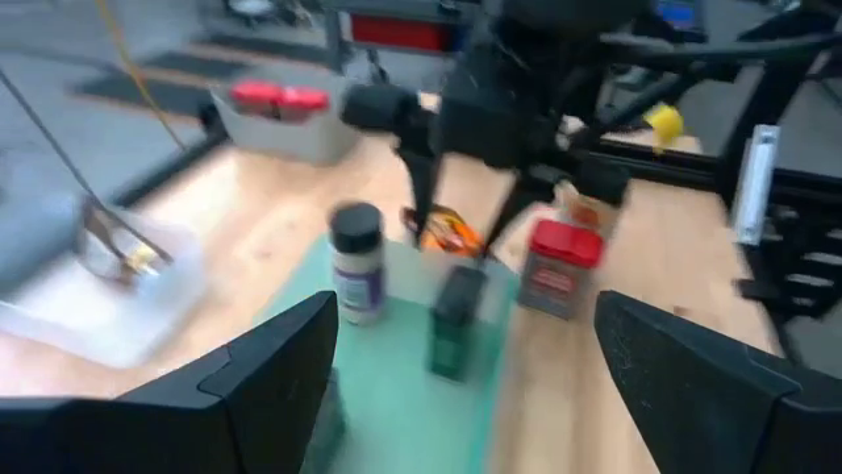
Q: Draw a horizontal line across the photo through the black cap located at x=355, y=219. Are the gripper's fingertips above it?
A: No.
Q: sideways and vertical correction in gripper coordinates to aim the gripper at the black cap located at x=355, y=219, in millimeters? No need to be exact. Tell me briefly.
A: Go 67 millimetres left and 46 millimetres down.
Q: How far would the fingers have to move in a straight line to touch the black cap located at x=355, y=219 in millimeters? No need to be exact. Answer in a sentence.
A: The fingertips are 248 millimetres from the black cap located at x=355, y=219.
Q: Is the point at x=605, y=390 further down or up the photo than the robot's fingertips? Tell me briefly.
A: In the photo, the point at x=605, y=390 appears further down.
